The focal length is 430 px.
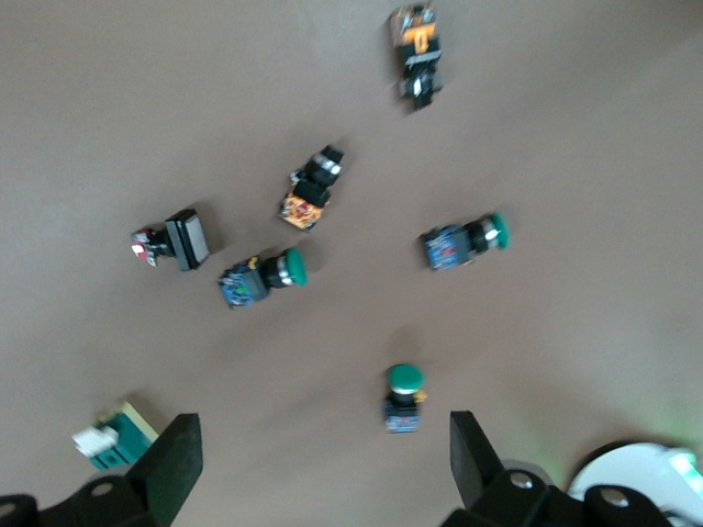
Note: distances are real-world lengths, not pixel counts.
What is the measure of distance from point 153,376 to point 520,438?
0.456 metres

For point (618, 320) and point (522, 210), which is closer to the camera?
point (522, 210)

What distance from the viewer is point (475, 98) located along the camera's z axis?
1.253ft

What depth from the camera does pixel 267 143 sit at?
379mm

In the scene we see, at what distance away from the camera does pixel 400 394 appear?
471 millimetres

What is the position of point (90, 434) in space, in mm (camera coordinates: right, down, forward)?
(-266, 171, 426)

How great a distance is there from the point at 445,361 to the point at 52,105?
1.492ft

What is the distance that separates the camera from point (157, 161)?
0.376 m

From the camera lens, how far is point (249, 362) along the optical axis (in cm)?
46.5

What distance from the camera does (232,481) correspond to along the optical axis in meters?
0.529

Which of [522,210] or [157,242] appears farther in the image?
[522,210]

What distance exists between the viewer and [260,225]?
1.336 feet

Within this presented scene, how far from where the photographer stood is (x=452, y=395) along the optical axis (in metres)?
0.511

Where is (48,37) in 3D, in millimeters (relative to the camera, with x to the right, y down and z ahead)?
(-241, -180, 333)

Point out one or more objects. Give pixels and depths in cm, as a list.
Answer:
- switch [110,436]: 42.9 cm

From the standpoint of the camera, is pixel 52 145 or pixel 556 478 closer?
pixel 52 145

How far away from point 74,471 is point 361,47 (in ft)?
1.850

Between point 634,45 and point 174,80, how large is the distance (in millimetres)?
405
